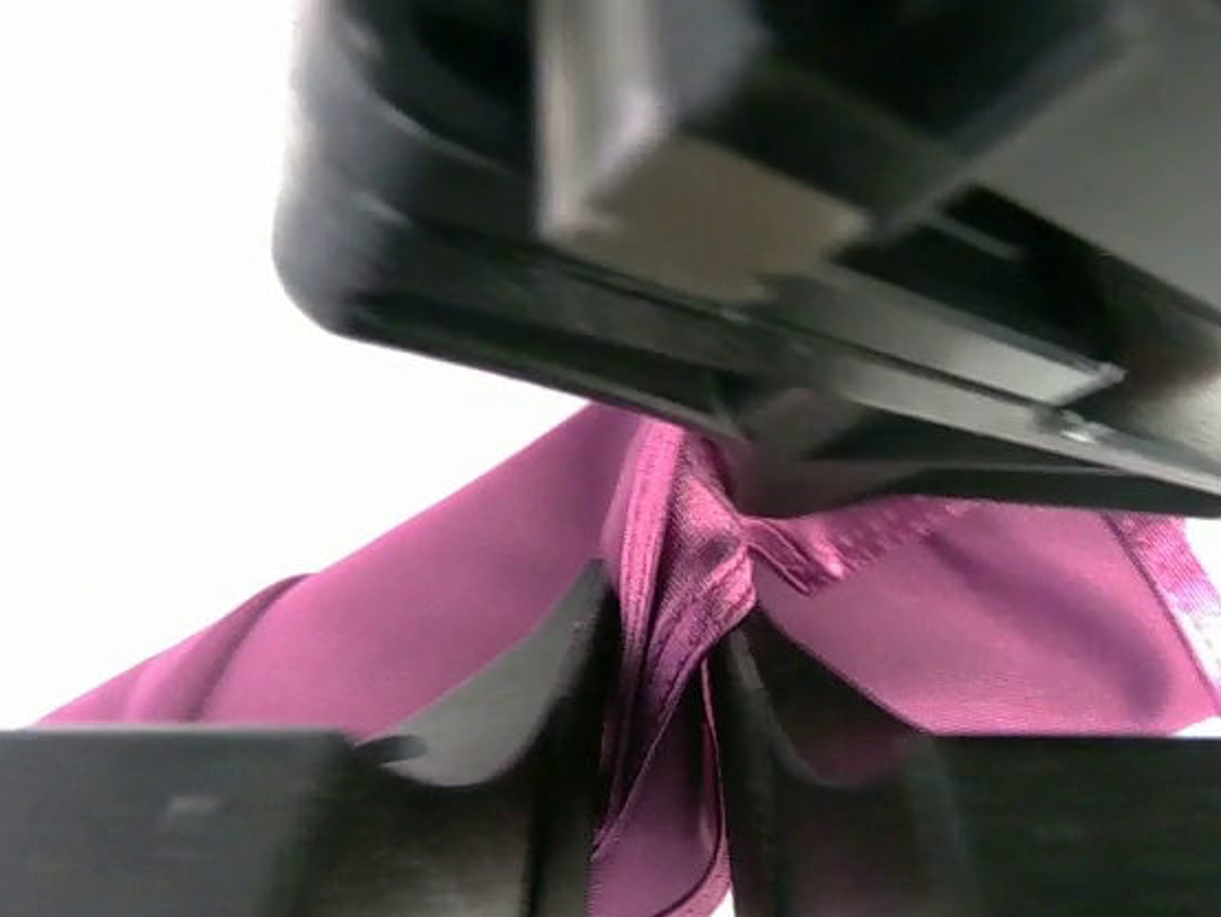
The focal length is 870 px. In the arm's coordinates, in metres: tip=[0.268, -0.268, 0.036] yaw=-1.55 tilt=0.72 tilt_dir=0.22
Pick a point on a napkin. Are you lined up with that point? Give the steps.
Napkin: pixel (677, 611)
Spot straight below the gripper: (654, 586)
Gap right in the image ≈ 0.007 m
Gap up in the image ≈ 0.003 m
Image right, in the arm's axes = (cos(yaw), sin(yaw)) = (cos(-1.55), sin(-1.55)) = (0.021, -1.000)
Image up, in the arm's axes = (-sin(yaw), cos(yaw)) = (1.000, 0.021)
Move = gap right * image right + gap up * image up = 0.007 * (0.021, -1.000) + 0.003 * (1.000, 0.021) = (0.003, -0.007) m
Goal = tip + move = (0.268, -0.268) + (0.003, -0.007) = (0.271, -0.275) m
Distance to move = sqrt(0.003^2 + (-0.007)^2) = 0.008 m
Lined up (within 0.02 m)? 0.008 < 0.02, so yes
